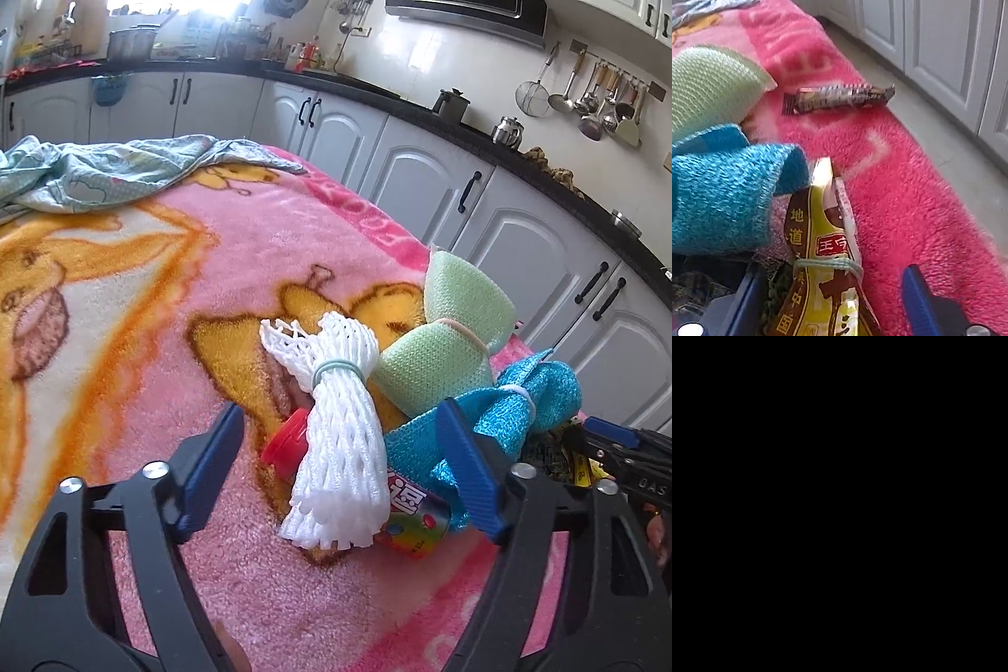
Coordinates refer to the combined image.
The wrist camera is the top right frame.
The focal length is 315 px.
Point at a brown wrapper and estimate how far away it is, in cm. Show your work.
Pixel: (837, 97)
Endpoints: (783, 103), (894, 90)
Size in the image = √((894 - 783)² + (103 - 90)²) = 112 px
Actual size ≈ 8.5 cm
Depth = focal length × actual size / size in the image = 315 × 8.5 / 112 = 23.9 cm
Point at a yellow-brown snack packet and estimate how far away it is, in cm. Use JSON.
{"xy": [827, 329], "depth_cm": 10.7}
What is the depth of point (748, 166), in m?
0.122
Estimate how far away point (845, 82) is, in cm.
25.1
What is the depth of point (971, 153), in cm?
92.2
